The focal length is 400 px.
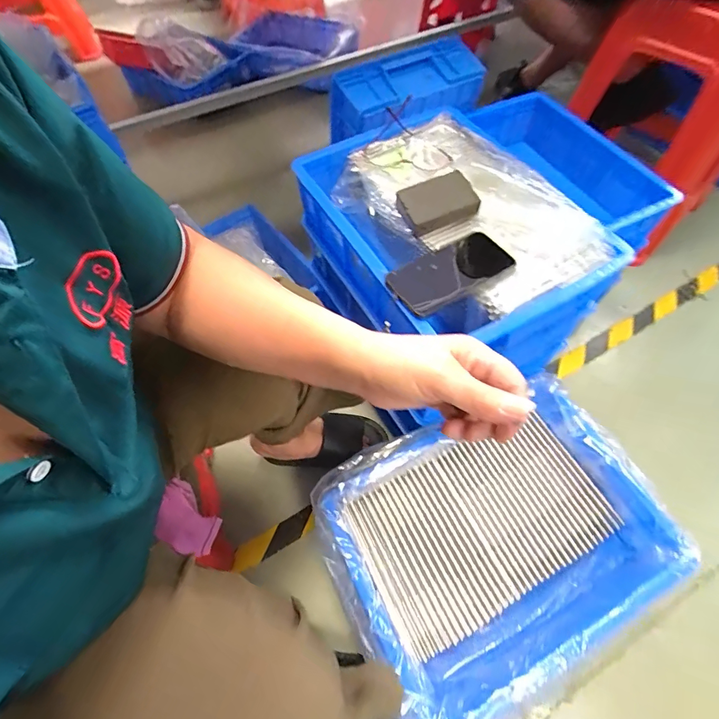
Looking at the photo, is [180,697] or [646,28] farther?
[646,28]

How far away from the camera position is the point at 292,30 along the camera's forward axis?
140.9 cm

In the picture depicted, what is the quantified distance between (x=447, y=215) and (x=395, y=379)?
335 millimetres

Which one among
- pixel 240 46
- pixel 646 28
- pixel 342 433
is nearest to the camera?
pixel 342 433

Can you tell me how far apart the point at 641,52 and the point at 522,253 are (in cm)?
71.8

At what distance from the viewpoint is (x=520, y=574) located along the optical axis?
21.49 inches

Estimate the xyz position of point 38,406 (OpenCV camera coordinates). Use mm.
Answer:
(-145, 21, 180)

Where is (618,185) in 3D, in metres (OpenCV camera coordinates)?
(0.516, -0.347, 0.795)

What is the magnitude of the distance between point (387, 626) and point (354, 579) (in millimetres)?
65

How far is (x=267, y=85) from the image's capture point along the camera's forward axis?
1.331m

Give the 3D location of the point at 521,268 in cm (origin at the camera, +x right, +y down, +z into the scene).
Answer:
(20.7, -11.7, 51.0)

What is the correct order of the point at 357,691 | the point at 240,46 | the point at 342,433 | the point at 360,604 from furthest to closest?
the point at 240,46
the point at 342,433
the point at 360,604
the point at 357,691

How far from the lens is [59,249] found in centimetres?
21.1

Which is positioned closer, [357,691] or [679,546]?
[357,691]

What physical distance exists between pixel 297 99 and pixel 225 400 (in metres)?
1.338

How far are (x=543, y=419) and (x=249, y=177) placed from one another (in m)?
1.365

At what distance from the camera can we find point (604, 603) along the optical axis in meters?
0.526

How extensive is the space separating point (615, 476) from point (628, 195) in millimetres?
569

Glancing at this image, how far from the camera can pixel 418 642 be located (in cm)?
50.9

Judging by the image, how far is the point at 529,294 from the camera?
488 mm

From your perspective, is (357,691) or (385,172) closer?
(357,691)

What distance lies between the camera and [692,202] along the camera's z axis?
97.3 centimetres

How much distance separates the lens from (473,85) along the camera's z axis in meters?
0.755
